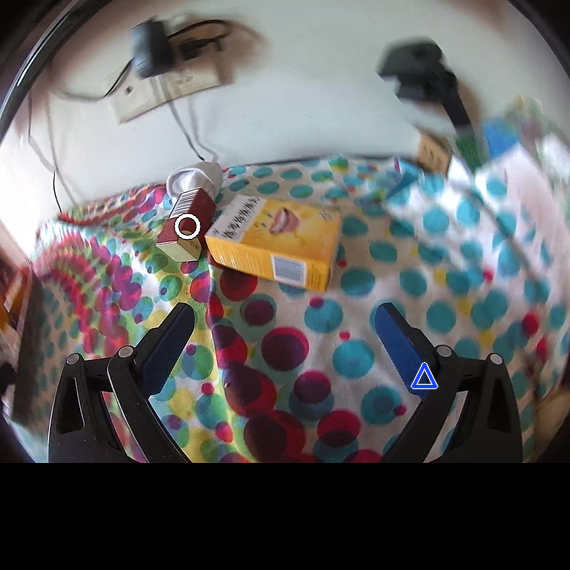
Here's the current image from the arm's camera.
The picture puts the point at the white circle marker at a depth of 17 centimetres.
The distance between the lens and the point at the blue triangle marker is 5 centimetres.
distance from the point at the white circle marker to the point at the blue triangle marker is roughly 18 centimetres
